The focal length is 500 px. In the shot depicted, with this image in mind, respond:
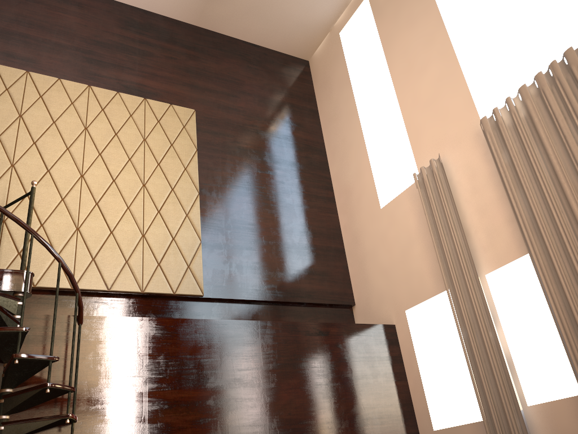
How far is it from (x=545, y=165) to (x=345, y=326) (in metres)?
2.29

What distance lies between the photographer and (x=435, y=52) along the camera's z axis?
516 centimetres

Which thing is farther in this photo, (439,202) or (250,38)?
(250,38)

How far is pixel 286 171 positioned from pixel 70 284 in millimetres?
2928

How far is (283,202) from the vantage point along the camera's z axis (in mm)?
6052

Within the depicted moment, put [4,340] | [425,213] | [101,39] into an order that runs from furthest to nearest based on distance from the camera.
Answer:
[101,39] > [425,213] > [4,340]

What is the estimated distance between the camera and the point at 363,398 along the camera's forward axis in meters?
4.61

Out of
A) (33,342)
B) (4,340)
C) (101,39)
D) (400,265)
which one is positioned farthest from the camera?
(101,39)

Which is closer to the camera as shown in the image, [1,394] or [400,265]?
[1,394]

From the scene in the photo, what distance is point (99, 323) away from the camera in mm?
3813

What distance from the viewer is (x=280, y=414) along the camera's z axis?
13.6 ft

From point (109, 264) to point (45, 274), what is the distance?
541 millimetres

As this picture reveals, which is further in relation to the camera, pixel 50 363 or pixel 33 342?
pixel 33 342

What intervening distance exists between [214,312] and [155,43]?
349 cm

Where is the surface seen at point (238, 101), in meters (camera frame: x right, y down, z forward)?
(-0.66, -1.50, 6.49)

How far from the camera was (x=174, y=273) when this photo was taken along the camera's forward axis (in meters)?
4.91

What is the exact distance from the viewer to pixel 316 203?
6300 millimetres

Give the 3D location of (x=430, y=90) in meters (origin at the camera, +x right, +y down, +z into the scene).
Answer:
(1.46, -1.31, 5.16)

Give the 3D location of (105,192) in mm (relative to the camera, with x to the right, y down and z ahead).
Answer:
(-1822, -244, 4980)

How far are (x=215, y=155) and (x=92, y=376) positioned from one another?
2991 millimetres

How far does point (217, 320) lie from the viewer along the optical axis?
4.28 m

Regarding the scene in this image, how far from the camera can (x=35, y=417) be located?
10.6 ft

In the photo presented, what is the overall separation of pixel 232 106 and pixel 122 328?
344 centimetres
